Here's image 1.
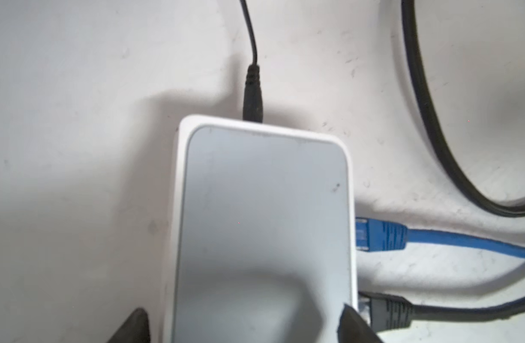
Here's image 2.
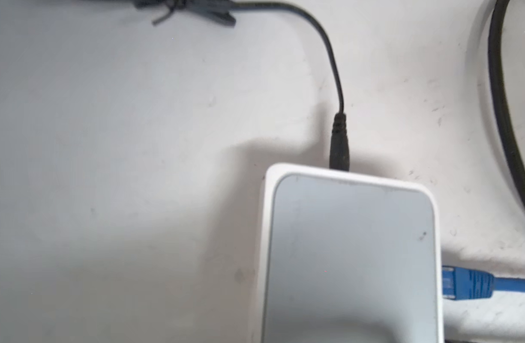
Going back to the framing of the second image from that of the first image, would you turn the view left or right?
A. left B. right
A
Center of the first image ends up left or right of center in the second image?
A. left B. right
B
